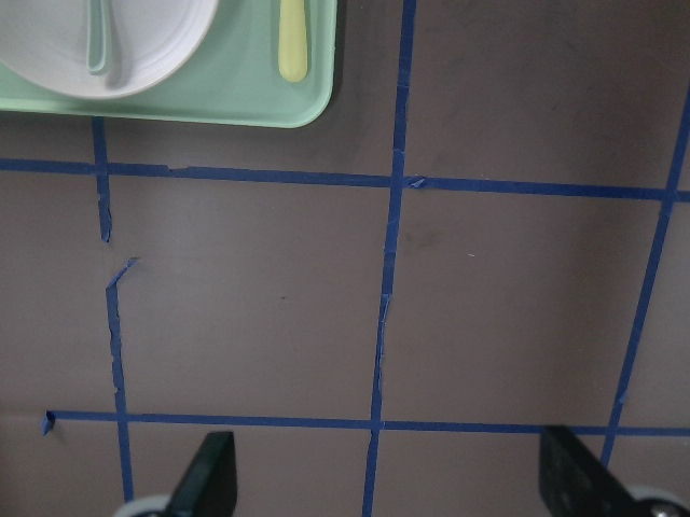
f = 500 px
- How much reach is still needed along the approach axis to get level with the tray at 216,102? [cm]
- about 25.3 centimeters
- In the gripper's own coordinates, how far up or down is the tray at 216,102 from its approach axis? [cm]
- up by 15.7 centimeters
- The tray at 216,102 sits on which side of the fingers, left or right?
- left
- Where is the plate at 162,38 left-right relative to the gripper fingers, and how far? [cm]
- left by 15.5 centimeters
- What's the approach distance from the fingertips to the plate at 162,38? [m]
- about 0.241 meters
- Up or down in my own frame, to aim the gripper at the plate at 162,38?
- up
